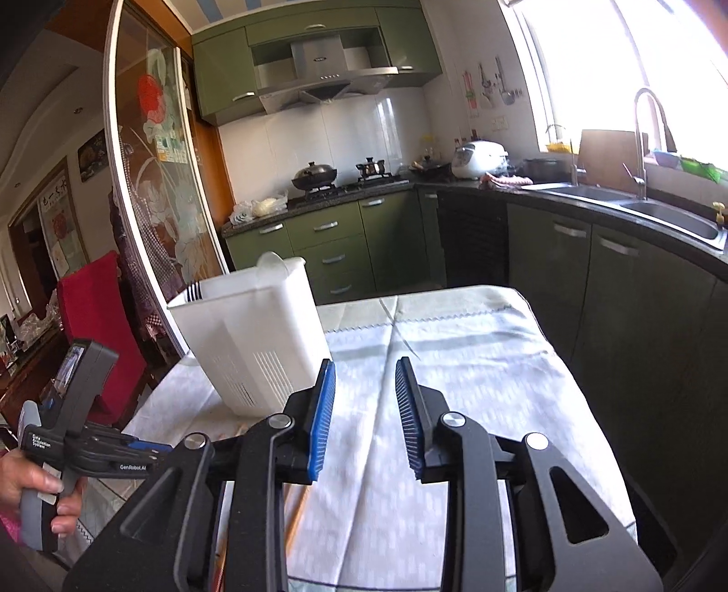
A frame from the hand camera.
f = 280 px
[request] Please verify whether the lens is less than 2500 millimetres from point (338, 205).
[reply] Yes
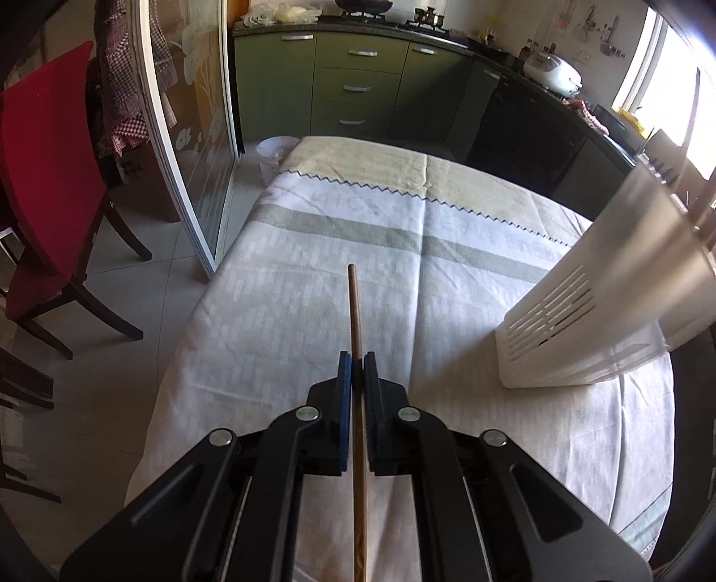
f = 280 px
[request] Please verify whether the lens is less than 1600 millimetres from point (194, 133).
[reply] Yes
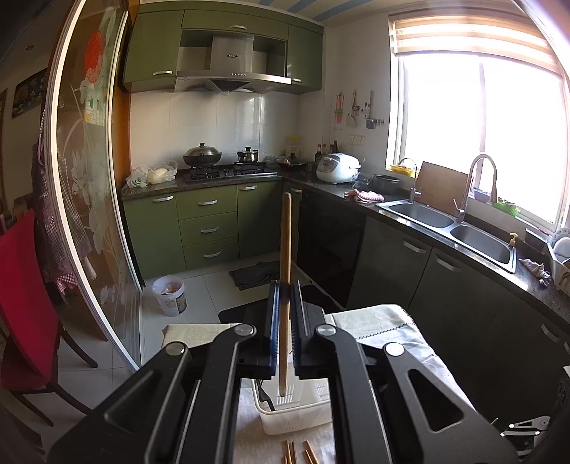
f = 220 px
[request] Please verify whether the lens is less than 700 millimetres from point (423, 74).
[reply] No
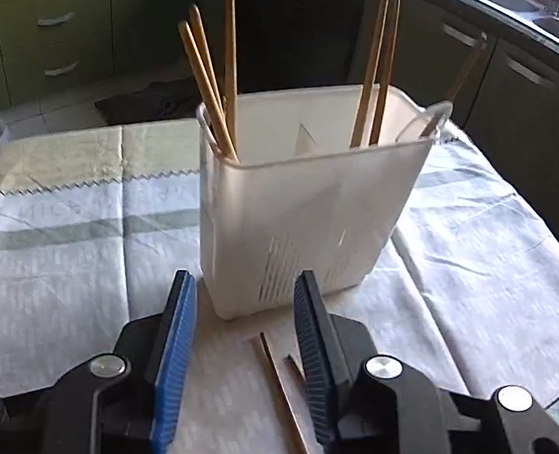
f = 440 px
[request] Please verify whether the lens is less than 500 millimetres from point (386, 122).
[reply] Yes
